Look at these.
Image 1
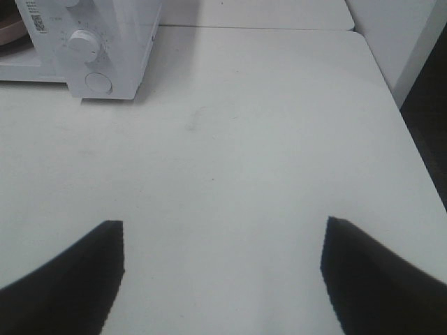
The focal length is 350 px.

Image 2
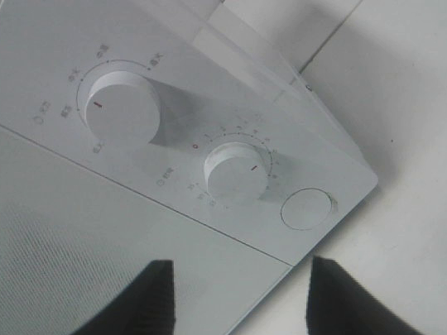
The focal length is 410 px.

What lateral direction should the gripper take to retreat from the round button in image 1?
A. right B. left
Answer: A
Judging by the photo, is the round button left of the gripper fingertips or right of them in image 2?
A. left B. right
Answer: B
